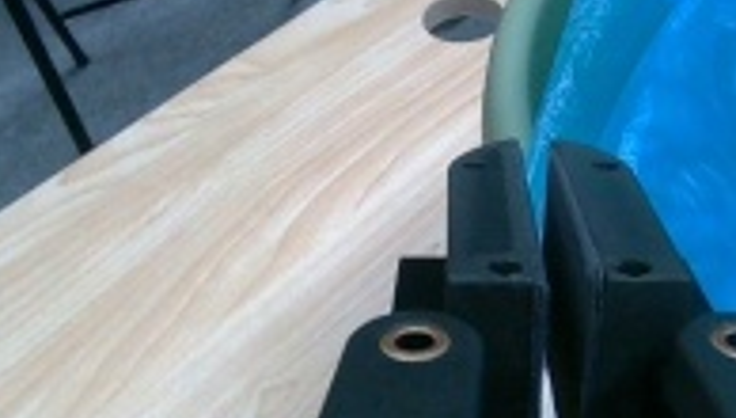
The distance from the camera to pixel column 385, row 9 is 511 mm.
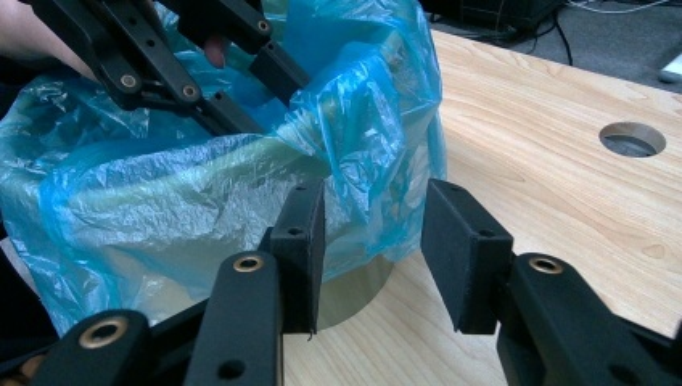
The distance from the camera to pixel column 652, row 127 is 329 mm.
